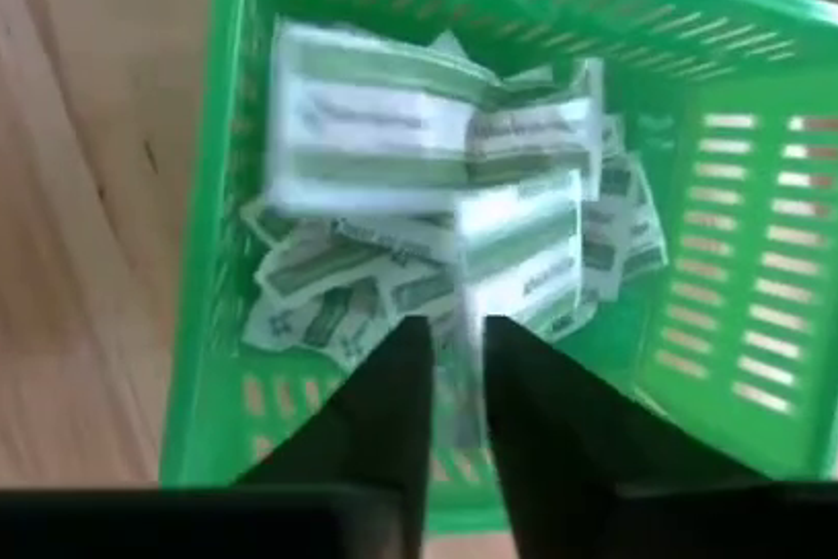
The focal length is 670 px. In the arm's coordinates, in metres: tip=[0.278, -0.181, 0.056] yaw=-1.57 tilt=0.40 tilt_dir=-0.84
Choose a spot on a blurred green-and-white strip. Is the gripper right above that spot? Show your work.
Blurred green-and-white strip: pixel (522, 257)
Spot straight below the gripper: (380, 288)
Error right in the picture ≈ 0.033 m
Error up in the picture ≈ 0.007 m
Picture right, in the arm's axes = (cos(yaw), sin(yaw)) = (cos(-1.57), sin(-1.57)) = (0.001, -1.000)
Picture up, in the arm's axes = (-sin(yaw), cos(yaw)) = (1.000, 0.001)
Move = error right × picture right + error up × picture up = 0.033 × (0.001, -1.000) + 0.007 × (1.000, 0.001) = (0.007, -0.033) m
Target = tip + move = (0.278, -0.181) + (0.007, -0.033) = (0.285, -0.214) m
Length of the move = √(0.007² + (-0.033)²) = 0.034 m
Lined up (within 0.02 m)? 0.034 ≥ 0.02, so no
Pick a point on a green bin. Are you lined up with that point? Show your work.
Green bin: pixel (758, 227)
Spot straight below the gripper: (380, 288)
Error right in the picture ≈ 0.104 m
Error up in the picture ≈ 0.012 m
Picture right, in the arm's axes = (cos(yaw), sin(yaw)) = (cos(-1.57), sin(-1.57)) = (0.001, -1.000)
Picture up, in the arm's axes = (-sin(yaw), cos(yaw)) = (1.000, 0.001)
Move = error right × picture right + error up × picture up = 0.104 × (0.001, -1.000) + 0.012 × (1.000, 0.001) = (0.012, -0.104) m
Target = tip + move = (0.278, -0.181) + (0.012, -0.104) = (0.290, -0.285) m
Length of the move = √(0.012² + (-0.104)²) = 0.105 m
Lined up (within 0.02 m)? 0.105 ≥ 0.02, so no
